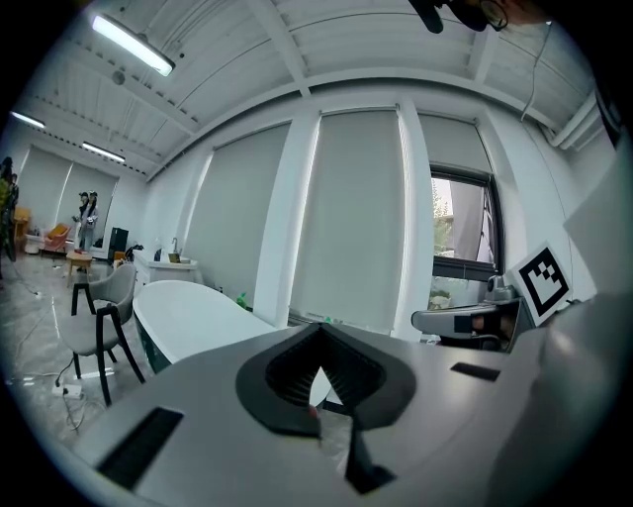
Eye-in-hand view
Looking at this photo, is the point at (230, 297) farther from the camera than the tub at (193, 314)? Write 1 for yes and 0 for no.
1
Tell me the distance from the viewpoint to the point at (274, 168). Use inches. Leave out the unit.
51.4
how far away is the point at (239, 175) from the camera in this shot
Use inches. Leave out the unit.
57.4
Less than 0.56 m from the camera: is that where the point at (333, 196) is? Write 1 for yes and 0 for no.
0
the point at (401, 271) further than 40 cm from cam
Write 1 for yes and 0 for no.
1
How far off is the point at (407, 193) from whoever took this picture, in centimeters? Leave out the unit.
91.4
